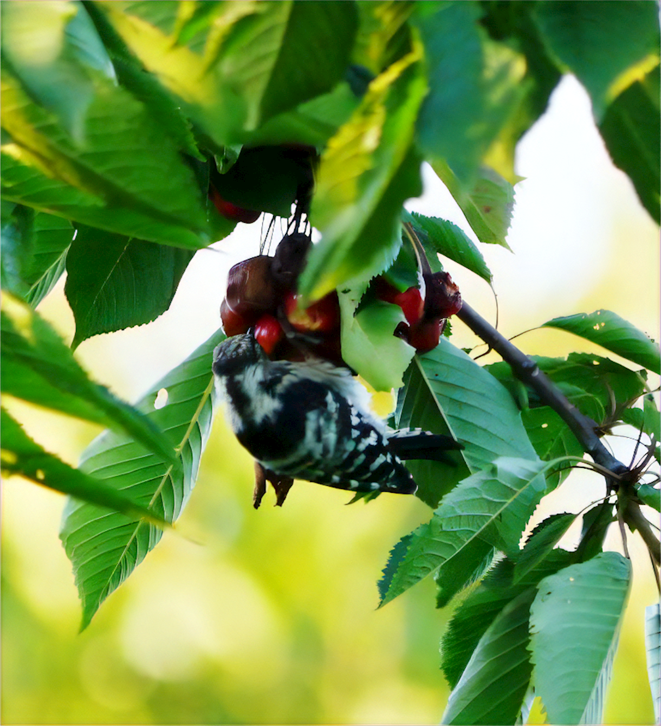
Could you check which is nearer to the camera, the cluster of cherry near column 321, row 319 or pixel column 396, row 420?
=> cluster of cherry near column 321, row 319
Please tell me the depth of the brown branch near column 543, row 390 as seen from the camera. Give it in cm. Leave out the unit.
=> 51.7
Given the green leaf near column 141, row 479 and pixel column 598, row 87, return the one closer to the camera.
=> pixel column 598, row 87
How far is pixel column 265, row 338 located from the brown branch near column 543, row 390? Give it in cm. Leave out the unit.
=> 12.5
